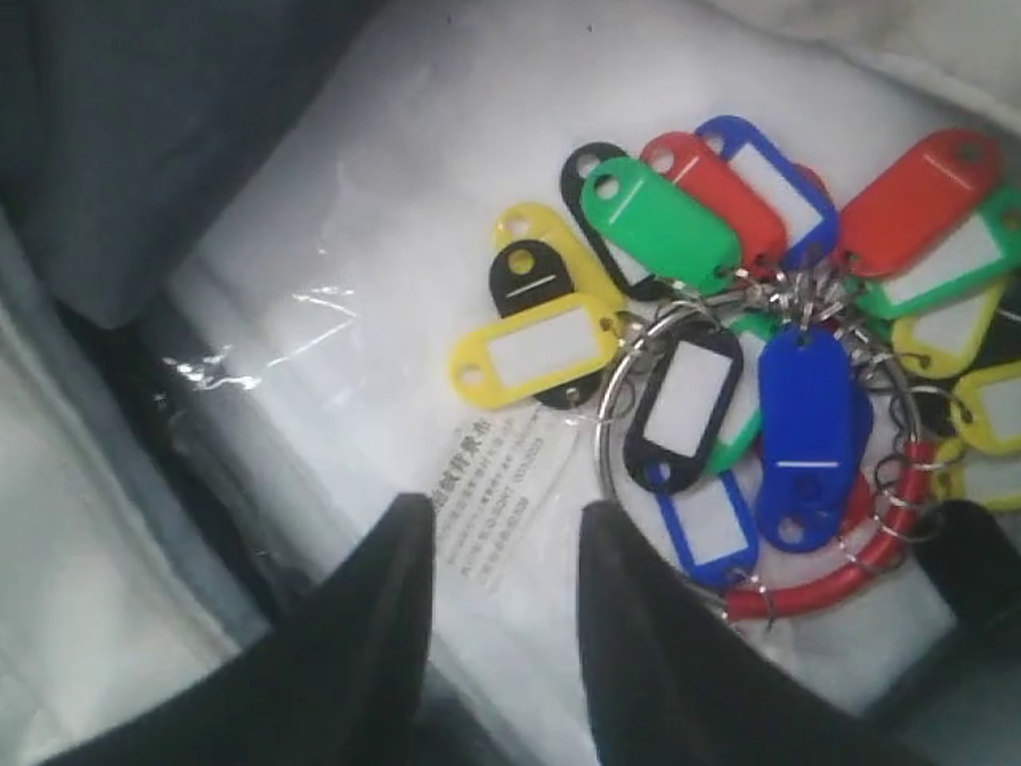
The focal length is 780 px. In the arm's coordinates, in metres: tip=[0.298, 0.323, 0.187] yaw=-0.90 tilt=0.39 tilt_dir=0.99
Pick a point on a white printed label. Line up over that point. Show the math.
White printed label: at (504, 463)
Where the gripper would land: (546, 472)
Error right in the image ≈ -0.012 m
Error up in the image ≈ 0.003 m
Image right, in the arm's axes = (cos(yaw), sin(yaw)) = (cos(-0.90), sin(-0.90)) = (0.622, -0.783)
Image up, in the arm's axes = (-sin(yaw), cos(yaw)) = (0.783, 0.622)
Move = error right * image right + error up * image up = -0.012 * (0.622, -0.783) + 0.003 * (0.783, 0.622) = (-0.005, 0.011) m
Goal = tip + move = (0.298, 0.323) + (-0.005, 0.011) = (0.293, 0.334) m
Length of the move = sqrt((-0.005)^2 + 0.011^2) = 0.012 m
Already lined up (within 0.02 m)? 0.012 < 0.02, so yes
